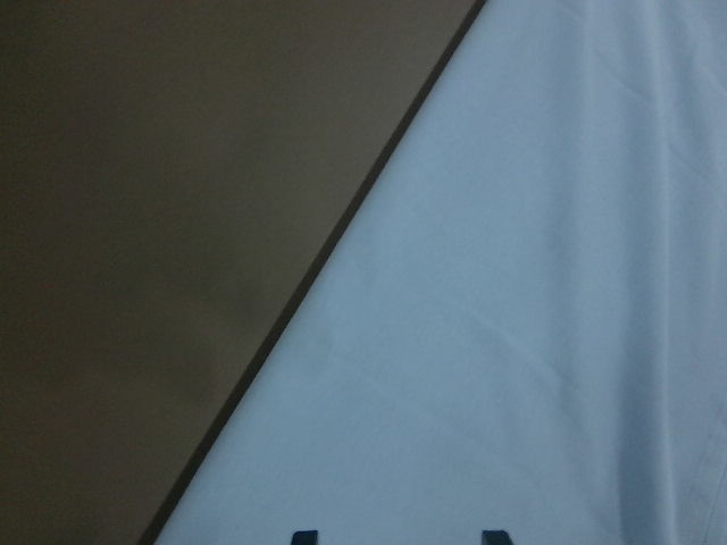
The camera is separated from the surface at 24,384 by 17.8 centimetres.
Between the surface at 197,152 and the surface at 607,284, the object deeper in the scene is the surface at 607,284.
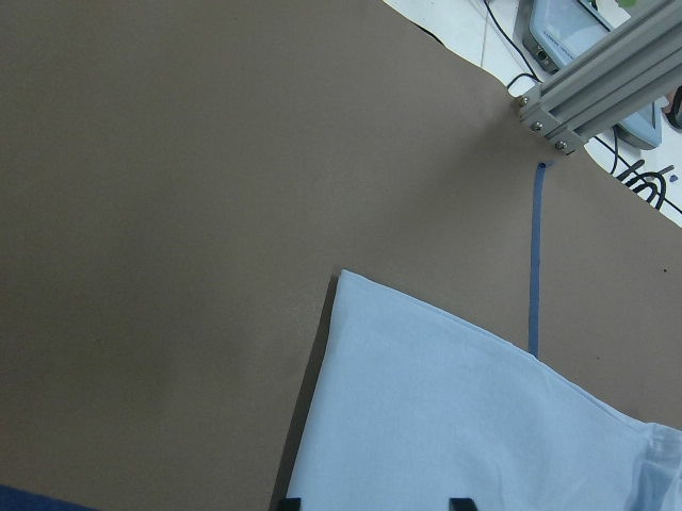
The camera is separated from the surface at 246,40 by 31.6 centimetres.
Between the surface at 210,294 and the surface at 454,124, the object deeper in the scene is the surface at 454,124.
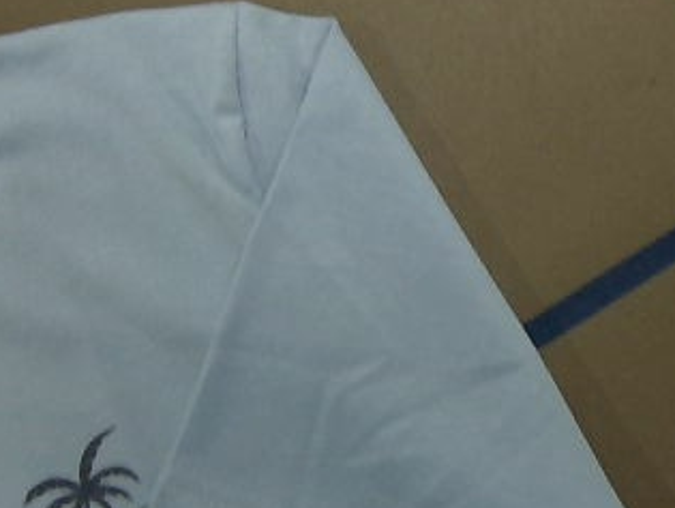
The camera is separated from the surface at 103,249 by 37.2 centimetres.
